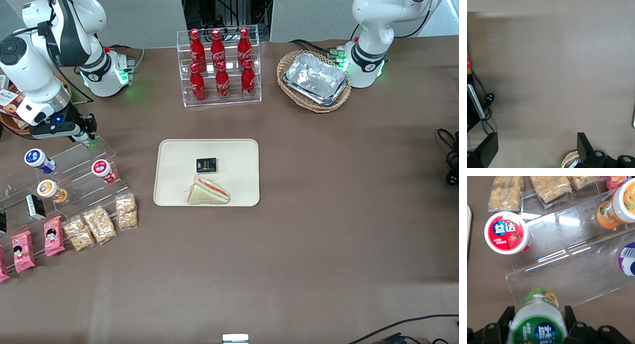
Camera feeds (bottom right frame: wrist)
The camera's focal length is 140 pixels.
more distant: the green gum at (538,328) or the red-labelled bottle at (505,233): The red-labelled bottle.
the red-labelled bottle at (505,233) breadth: 5.5cm.
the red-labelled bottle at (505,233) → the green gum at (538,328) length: 12.0cm.
